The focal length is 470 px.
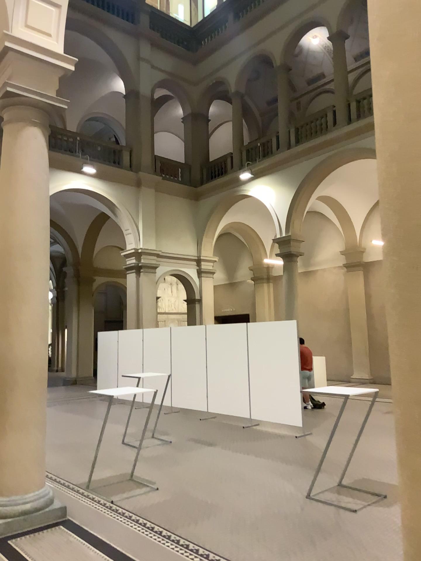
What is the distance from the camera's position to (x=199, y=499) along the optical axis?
468 centimetres

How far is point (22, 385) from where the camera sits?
14.6 ft

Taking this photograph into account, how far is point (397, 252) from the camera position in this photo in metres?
1.48

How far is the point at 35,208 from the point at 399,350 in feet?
13.8

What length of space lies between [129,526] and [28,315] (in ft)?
7.05

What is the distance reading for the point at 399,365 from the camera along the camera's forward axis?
1.46 metres

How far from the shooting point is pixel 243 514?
4.34 m

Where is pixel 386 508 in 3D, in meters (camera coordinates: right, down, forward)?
(1.67, 2.21, 4.41)

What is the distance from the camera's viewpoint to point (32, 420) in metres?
4.50

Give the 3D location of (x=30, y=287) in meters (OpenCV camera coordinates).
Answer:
(-1.77, 0.13, 4.62)

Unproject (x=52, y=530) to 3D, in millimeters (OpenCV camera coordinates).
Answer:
(-1369, 2232, 4066)

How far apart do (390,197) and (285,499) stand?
4.03 m

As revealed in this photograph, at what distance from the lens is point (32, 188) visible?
4809mm

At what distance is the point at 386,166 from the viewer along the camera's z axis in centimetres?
158

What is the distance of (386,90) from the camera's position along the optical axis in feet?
5.21
